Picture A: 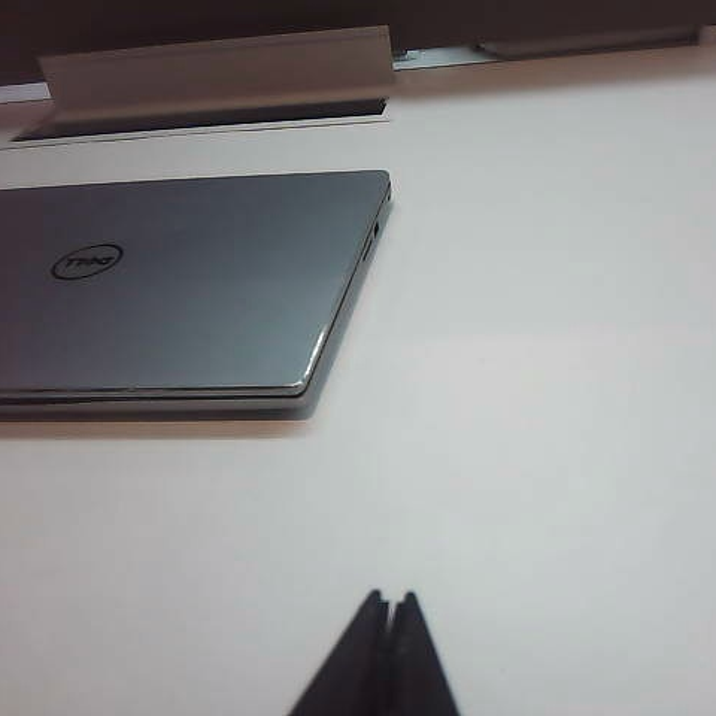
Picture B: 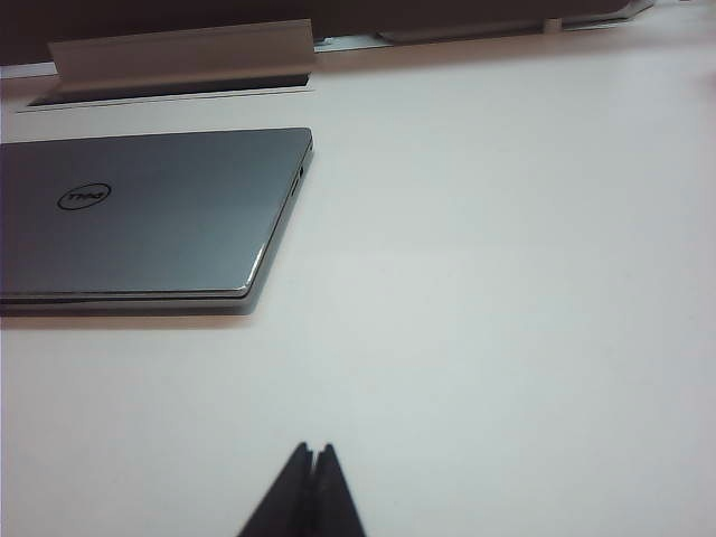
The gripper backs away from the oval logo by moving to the right.
